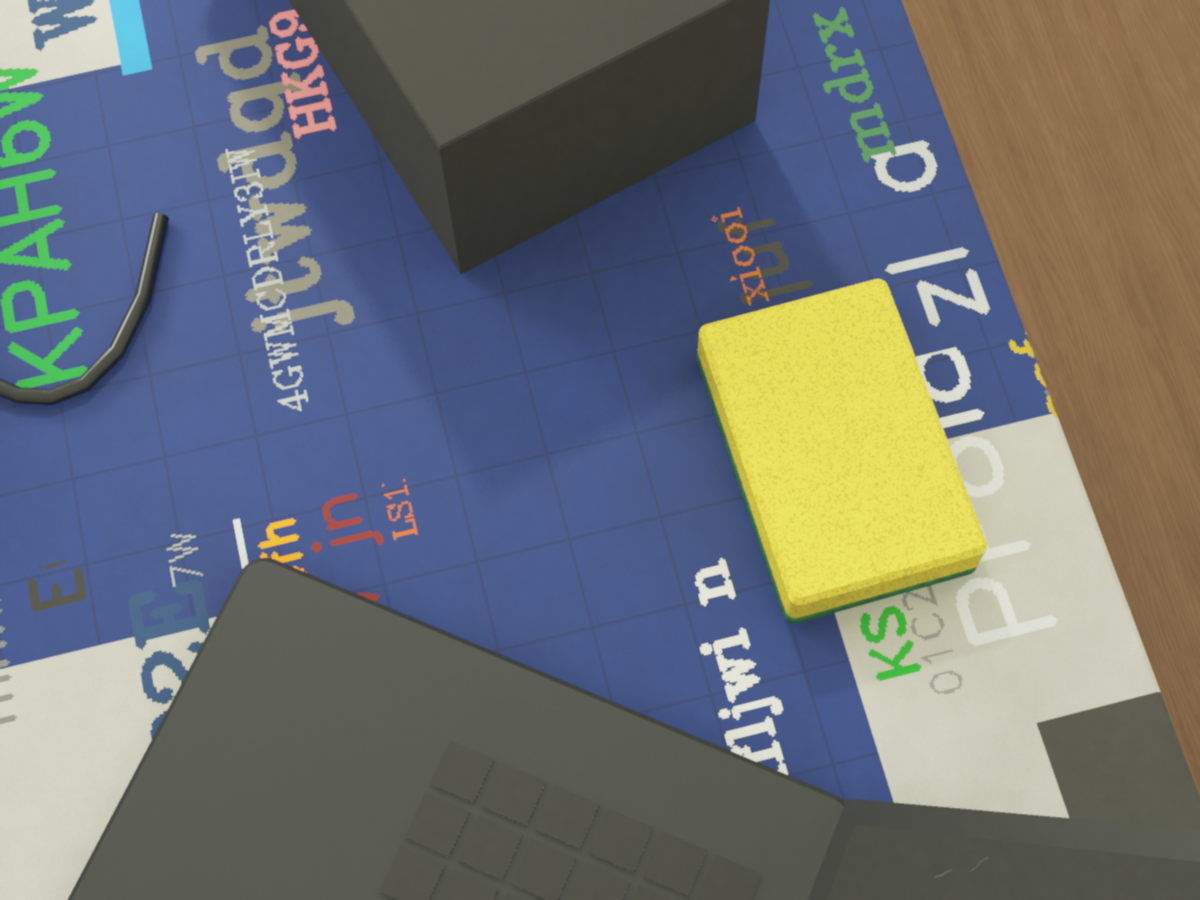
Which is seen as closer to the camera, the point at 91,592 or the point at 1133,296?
the point at 91,592

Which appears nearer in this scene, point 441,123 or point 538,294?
point 441,123

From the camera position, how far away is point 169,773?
62.9cm

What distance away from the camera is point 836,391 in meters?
0.663

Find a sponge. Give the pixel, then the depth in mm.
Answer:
[838, 451], 655 mm

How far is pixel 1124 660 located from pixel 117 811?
0.342m

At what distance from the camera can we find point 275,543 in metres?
0.671

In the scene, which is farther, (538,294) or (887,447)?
(538,294)

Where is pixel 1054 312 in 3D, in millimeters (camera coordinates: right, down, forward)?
(366, -111, 1533)

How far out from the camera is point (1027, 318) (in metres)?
1.532

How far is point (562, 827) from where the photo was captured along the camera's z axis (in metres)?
0.620

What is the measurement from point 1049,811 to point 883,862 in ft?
0.246

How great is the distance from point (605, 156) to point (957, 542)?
188mm

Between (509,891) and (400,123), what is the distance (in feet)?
0.870

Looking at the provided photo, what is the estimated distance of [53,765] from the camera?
0.642 meters

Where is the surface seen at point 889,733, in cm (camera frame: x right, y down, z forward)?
(9.8, 9.6, 64.3)

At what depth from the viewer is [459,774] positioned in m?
0.627

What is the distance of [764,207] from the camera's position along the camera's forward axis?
0.719 m
